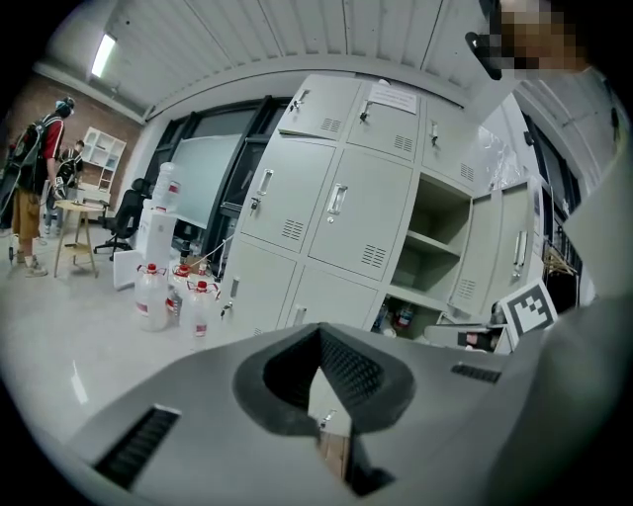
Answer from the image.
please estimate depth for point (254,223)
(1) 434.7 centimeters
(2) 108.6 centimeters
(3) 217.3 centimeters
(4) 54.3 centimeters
4
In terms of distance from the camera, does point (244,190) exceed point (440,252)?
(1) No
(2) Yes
2
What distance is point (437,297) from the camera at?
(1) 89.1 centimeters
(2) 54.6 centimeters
2
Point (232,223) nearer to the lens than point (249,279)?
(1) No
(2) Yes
1
